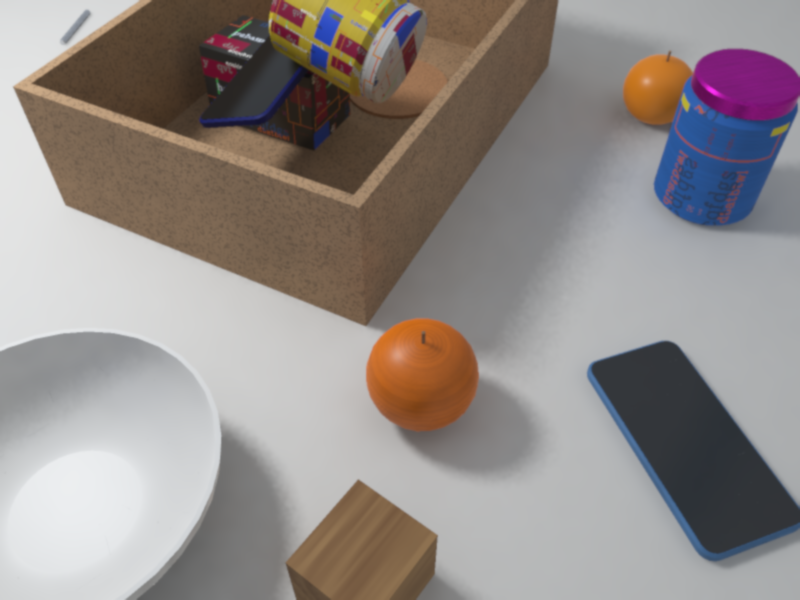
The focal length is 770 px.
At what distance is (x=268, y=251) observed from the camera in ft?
1.874

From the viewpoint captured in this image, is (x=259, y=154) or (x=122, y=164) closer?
(x=122, y=164)

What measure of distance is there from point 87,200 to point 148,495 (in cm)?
28.3

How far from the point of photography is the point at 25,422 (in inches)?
19.93

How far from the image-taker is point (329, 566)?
0.403 metres

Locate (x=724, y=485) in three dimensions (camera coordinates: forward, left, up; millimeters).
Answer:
(483, -205, -117)

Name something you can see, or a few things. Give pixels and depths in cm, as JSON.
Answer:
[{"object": "phone", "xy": [255, 90], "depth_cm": 62.4}]

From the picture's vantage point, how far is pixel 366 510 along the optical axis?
0.423 meters

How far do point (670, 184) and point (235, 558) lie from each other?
1.475 feet

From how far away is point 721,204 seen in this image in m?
0.625

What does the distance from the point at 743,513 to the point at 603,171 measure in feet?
1.107

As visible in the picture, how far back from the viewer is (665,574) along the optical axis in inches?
17.89

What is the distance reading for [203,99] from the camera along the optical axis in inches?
30.27

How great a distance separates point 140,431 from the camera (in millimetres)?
509

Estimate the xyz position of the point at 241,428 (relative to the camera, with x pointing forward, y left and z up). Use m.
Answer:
(0.521, 0.108, -0.087)

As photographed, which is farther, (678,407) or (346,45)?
(346,45)

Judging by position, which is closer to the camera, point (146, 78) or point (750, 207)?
point (750, 207)

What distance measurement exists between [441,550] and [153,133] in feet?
1.126
